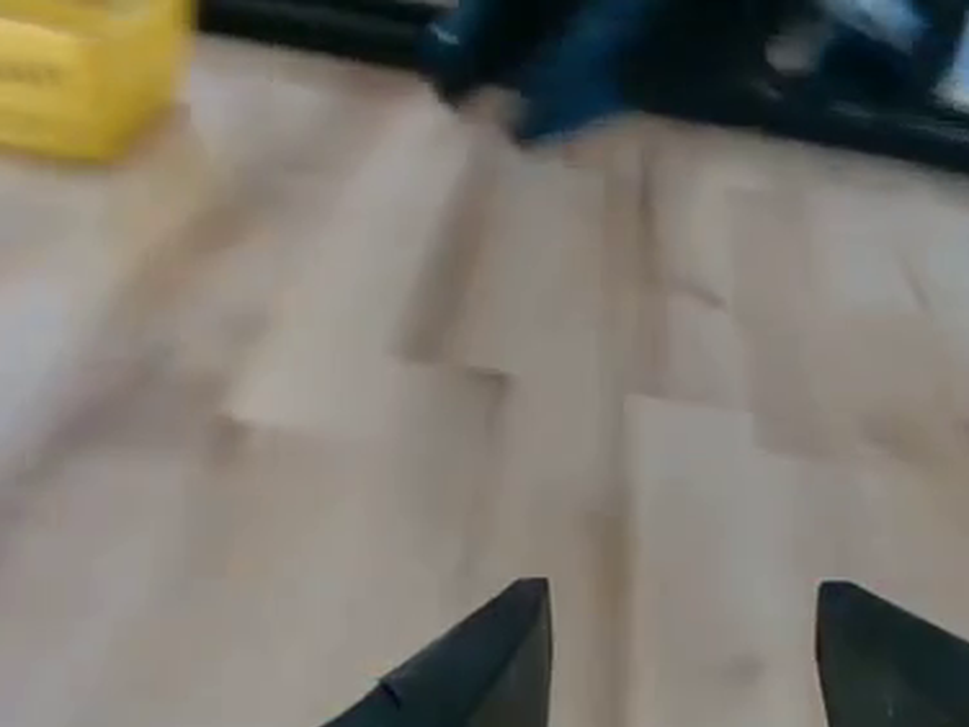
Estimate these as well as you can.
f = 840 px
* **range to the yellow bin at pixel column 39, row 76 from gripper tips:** 14.3 in
